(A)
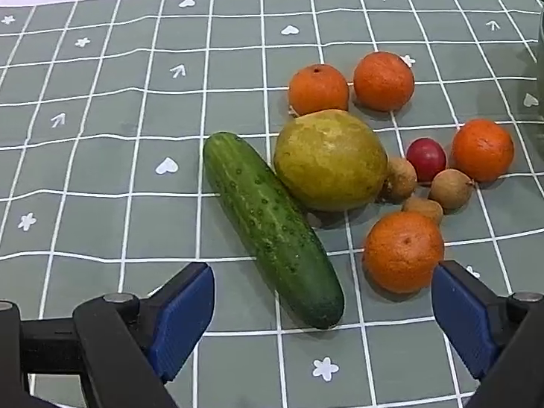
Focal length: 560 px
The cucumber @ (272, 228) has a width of 4 cm.
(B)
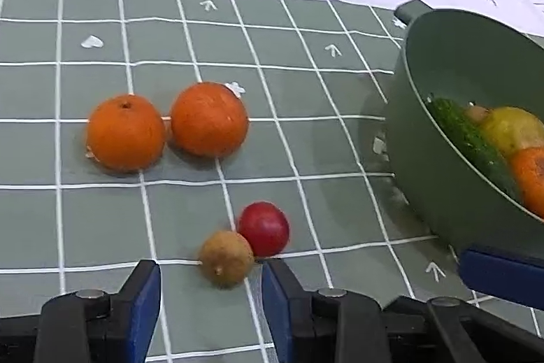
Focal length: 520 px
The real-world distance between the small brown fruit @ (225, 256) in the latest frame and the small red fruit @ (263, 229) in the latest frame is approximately 3 cm.
